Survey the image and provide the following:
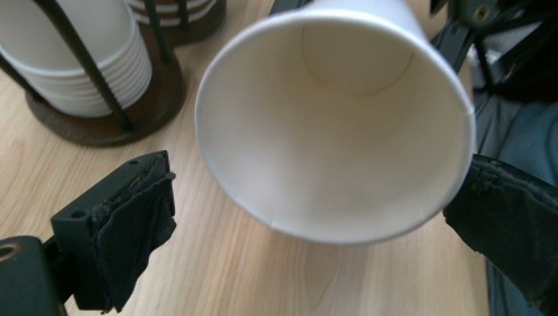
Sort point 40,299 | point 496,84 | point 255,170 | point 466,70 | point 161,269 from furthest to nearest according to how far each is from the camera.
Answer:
point 496,84 → point 466,70 → point 161,269 → point 255,170 → point 40,299

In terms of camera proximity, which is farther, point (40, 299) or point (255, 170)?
point (255, 170)

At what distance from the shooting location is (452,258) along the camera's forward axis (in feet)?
0.695

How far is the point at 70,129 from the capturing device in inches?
7.66

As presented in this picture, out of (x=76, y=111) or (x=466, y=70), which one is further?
(x=466, y=70)

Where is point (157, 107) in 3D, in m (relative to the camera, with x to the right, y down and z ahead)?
(-0.090, -0.038, 0.211)

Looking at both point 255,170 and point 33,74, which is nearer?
point 255,170

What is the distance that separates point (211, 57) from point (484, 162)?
0.227 m

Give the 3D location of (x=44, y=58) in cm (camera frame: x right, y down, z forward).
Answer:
(-12.5, -5.3, 15.1)

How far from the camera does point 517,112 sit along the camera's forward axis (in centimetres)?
29.1

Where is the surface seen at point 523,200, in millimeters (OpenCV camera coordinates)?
(58, 10, 67)

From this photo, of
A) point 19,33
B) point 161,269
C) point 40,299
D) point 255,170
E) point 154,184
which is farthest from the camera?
point 161,269

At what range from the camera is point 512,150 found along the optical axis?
0.776ft

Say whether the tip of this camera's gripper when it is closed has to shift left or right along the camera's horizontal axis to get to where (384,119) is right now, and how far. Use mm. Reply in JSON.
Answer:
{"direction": "right", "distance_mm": 34}

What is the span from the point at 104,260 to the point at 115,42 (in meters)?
0.149

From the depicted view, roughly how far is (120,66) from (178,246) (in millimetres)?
120

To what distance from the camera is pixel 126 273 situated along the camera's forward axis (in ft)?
0.230

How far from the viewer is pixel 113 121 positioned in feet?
0.658

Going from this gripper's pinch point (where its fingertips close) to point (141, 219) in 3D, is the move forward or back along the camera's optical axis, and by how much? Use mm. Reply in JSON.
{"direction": "back", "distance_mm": 38}

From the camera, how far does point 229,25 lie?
0.268 m

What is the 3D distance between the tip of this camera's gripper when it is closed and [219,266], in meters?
0.107

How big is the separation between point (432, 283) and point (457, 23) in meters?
0.174

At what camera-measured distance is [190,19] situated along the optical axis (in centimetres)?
23.9

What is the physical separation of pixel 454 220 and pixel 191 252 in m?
0.156

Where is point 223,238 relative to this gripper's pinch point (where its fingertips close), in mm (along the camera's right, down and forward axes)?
(-47, 47, 79)

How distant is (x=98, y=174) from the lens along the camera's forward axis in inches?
7.75

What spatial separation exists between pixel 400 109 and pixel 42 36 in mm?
173
